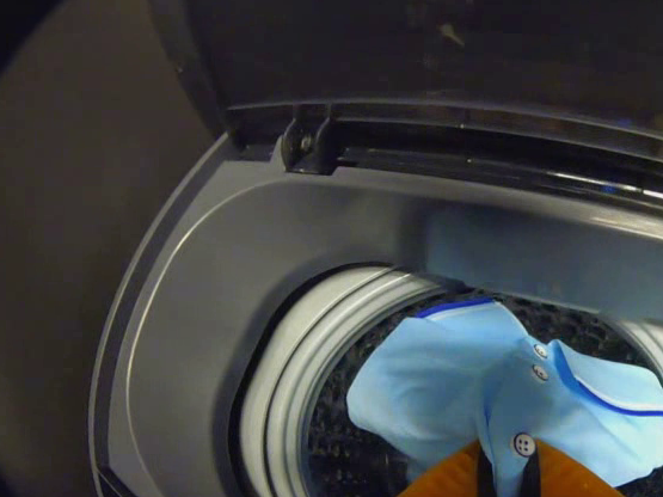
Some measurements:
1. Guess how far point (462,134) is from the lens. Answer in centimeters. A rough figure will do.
18
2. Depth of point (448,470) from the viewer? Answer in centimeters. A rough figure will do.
11
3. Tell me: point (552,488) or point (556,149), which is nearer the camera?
point (552,488)
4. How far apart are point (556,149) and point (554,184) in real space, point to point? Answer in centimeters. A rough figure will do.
2
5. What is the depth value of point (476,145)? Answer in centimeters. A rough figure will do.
18
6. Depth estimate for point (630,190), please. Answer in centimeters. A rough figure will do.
14
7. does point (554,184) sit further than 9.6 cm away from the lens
yes
